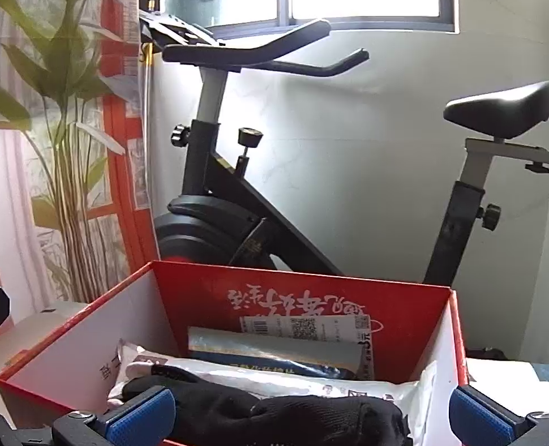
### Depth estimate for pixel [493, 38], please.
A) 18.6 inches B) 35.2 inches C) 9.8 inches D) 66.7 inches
B

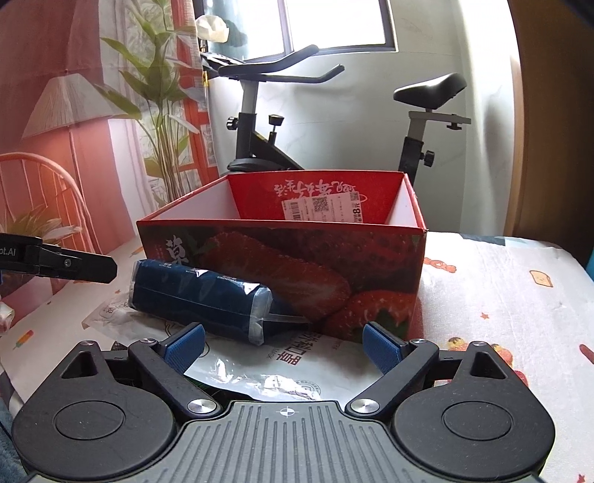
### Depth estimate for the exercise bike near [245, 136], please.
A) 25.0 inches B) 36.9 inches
B

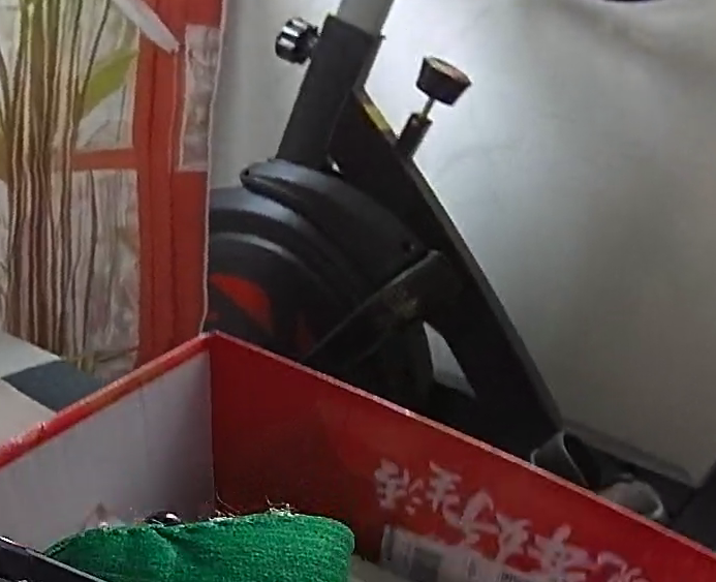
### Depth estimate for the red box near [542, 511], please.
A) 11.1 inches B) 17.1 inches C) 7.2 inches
A

